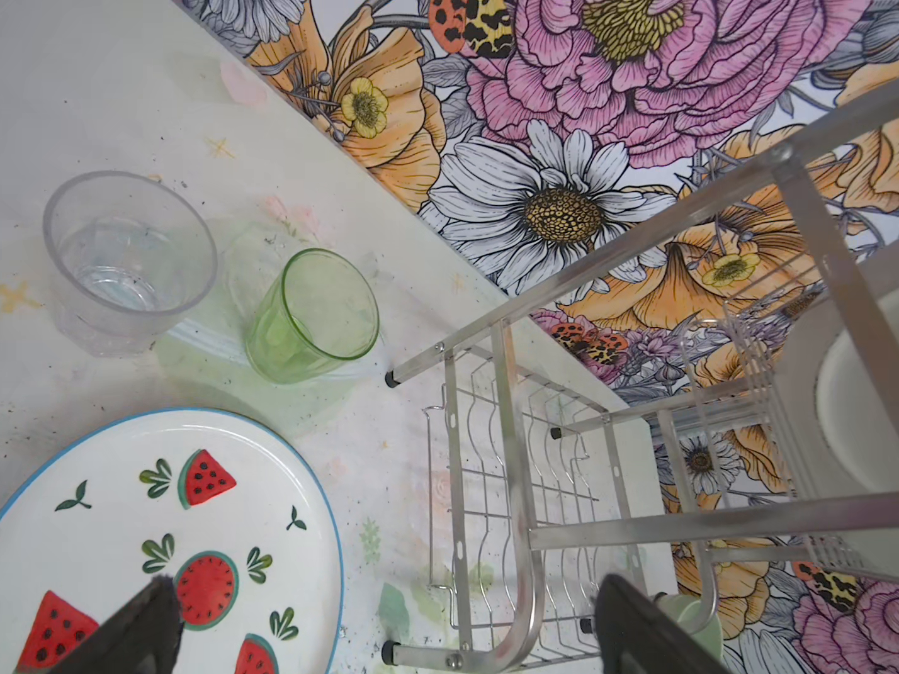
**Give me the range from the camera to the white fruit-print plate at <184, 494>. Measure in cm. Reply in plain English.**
Around 27.4 centimetres.

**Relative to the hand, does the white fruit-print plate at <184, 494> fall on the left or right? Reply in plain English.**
Easy: left.

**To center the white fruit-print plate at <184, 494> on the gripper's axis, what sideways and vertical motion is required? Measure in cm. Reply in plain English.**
You'd move 13.0 centimetres left and 10.7 centimetres down.

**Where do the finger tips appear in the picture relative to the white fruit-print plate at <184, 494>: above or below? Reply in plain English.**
The finger tips appear below the white fruit-print plate at <184, 494> in the picture.

